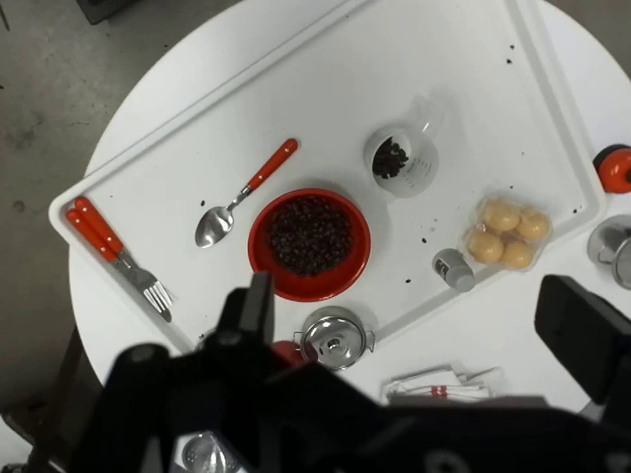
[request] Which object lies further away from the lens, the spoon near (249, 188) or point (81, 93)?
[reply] point (81, 93)
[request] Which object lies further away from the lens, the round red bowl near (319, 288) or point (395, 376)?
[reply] point (395, 376)
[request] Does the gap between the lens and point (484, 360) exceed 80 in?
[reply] no
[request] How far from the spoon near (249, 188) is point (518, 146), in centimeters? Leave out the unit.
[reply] 38.3
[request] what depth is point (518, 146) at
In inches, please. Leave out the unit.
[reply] 26.9
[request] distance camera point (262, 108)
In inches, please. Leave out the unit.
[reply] 24.7
